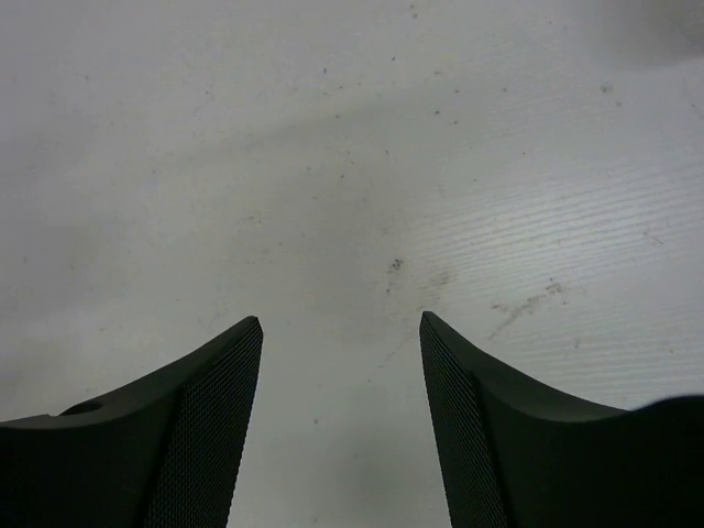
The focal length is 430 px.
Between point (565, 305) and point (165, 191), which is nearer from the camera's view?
point (565, 305)

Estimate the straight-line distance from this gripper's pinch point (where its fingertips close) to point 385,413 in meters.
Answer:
0.150

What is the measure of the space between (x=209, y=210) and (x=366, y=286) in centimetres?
14.0

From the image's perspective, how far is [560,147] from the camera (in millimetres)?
271

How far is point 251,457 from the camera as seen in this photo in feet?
0.973

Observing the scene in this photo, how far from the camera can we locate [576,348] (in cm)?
25.2

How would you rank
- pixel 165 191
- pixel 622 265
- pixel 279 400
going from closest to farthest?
pixel 622 265 → pixel 279 400 → pixel 165 191

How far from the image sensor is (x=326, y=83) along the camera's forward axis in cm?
32.3

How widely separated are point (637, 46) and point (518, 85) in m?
0.072

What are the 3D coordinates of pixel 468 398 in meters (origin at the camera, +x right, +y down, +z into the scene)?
(0.023, 0.026, 0.086)

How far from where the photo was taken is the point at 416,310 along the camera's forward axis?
0.921ft

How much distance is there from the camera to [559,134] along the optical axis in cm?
27.2

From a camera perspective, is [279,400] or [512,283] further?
[279,400]

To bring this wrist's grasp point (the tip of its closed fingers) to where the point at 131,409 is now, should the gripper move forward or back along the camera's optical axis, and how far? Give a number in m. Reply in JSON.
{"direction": "back", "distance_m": 0.076}

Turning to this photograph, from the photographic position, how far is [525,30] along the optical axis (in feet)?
0.945

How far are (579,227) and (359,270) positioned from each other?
5.52 inches

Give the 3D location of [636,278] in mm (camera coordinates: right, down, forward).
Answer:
(164, 6, 249)

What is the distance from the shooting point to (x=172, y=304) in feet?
1.088

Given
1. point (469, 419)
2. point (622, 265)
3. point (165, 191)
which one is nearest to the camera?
point (469, 419)

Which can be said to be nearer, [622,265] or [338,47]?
[622,265]

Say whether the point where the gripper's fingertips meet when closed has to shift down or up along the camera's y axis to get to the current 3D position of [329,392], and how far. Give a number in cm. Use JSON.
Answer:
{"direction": "down", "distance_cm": 6.4}

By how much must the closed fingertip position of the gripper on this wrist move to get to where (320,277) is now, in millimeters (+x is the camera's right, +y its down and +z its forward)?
(-18, -12, 153)

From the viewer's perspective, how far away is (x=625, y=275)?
0.251 meters

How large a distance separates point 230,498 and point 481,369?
0.238 ft

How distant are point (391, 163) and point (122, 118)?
246 mm

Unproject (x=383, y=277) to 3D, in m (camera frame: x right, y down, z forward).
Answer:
(0.020, 0.007, 0.290)

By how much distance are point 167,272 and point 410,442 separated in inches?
8.68
